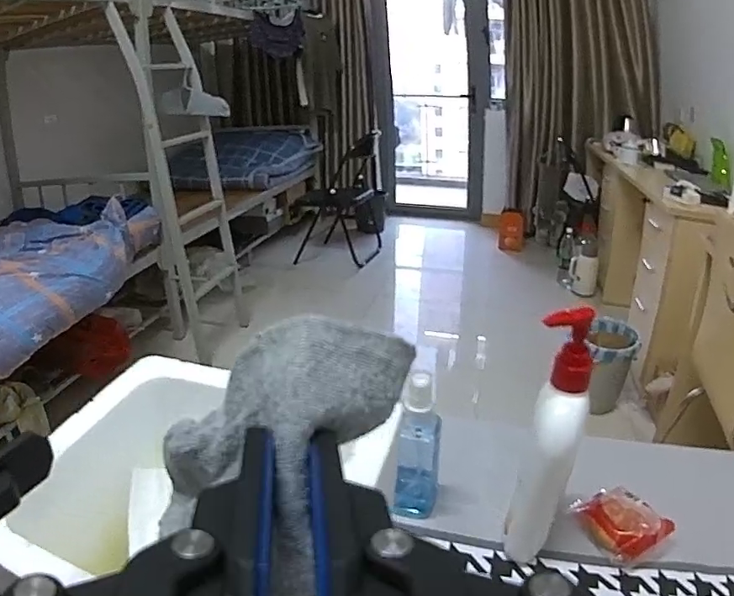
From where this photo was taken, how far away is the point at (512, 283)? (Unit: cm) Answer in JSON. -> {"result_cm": 280.8}
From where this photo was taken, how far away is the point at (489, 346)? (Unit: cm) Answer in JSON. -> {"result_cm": 218.8}
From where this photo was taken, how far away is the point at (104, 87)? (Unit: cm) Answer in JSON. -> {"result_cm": 271.5}
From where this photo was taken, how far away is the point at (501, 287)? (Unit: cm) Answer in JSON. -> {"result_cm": 275.8}
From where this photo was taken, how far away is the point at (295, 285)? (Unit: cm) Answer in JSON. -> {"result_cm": 278.4}
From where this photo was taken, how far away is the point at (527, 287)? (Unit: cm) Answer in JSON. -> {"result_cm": 277.8}
